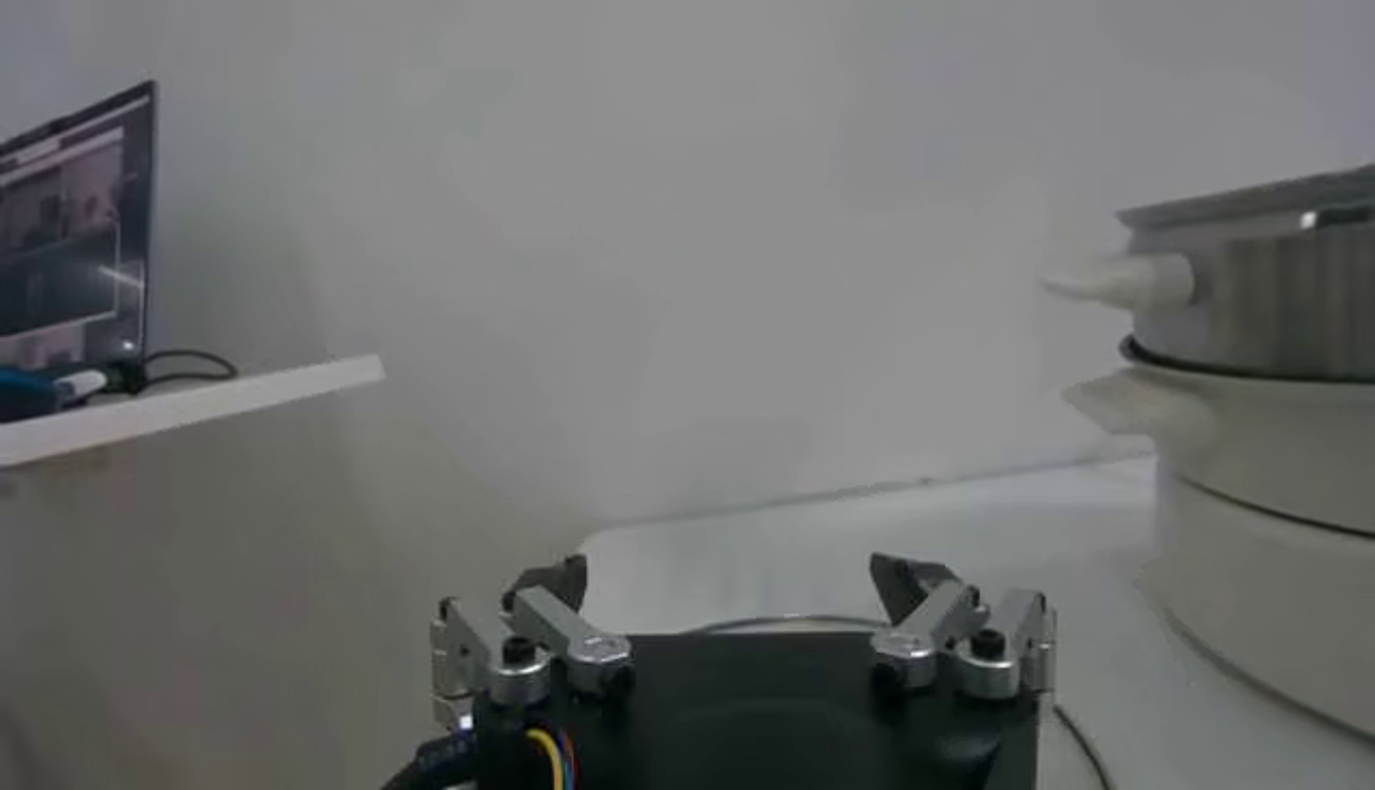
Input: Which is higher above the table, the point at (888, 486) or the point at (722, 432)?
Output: point at (722, 432)
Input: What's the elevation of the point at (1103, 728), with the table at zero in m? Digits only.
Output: 0.000
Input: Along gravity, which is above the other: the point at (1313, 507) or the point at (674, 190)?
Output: point at (674, 190)
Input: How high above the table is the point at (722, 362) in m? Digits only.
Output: 0.142
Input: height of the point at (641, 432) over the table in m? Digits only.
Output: 0.087
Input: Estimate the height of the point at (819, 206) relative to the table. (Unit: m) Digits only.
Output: 0.267
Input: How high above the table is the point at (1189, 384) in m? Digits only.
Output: 0.142
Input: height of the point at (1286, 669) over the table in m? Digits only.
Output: 0.026
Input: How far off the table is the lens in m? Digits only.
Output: 0.223
